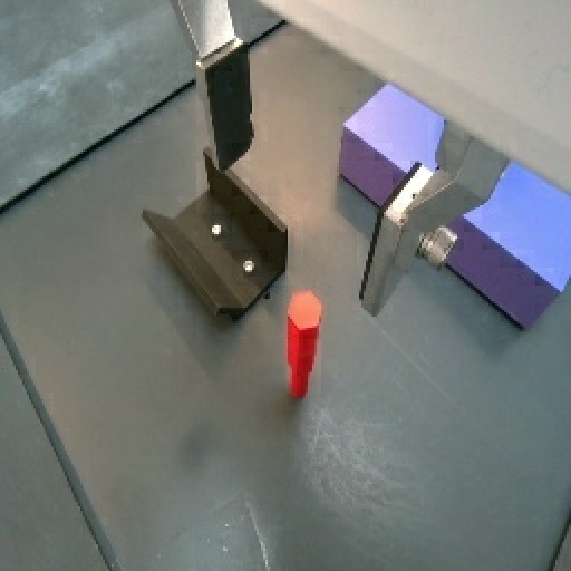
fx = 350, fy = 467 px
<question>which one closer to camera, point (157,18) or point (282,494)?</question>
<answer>point (282,494)</answer>
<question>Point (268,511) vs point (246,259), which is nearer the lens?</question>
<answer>point (268,511)</answer>
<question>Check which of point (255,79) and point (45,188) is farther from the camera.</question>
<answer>point (255,79)</answer>
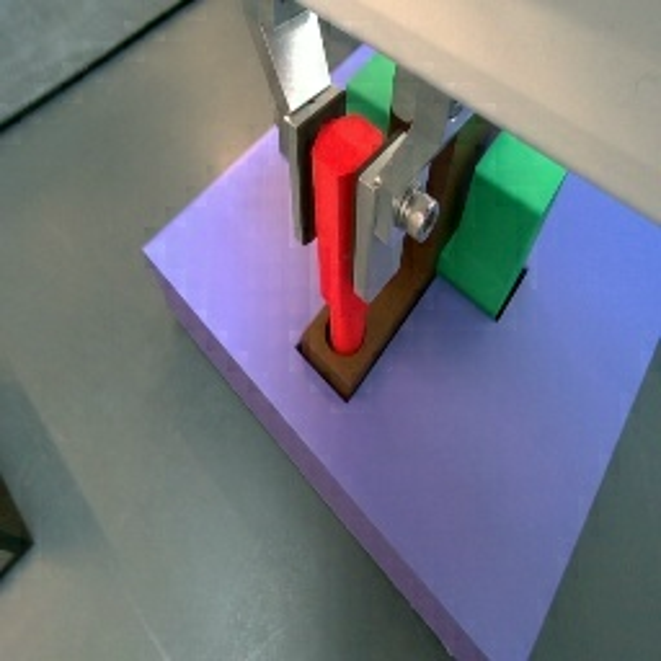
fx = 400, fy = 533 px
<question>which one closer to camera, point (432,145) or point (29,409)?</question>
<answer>point (432,145)</answer>
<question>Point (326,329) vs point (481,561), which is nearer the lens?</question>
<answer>point (481,561)</answer>
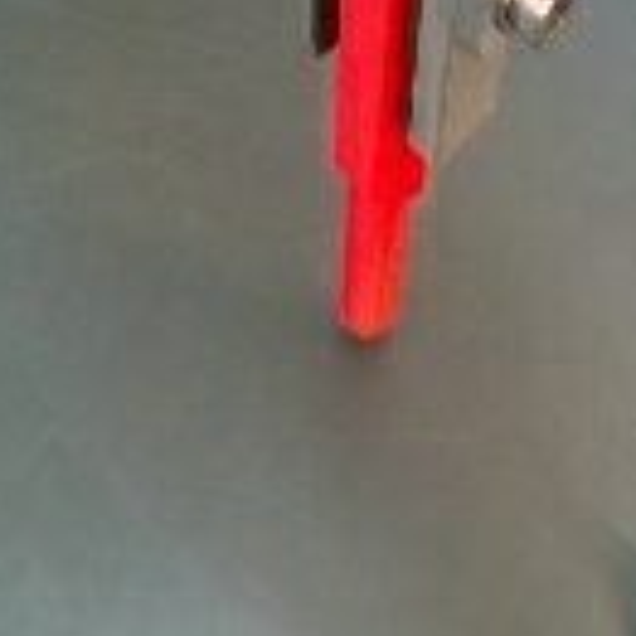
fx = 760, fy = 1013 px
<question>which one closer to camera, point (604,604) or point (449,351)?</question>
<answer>point (604,604)</answer>
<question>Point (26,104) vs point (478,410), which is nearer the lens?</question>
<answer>point (478,410)</answer>
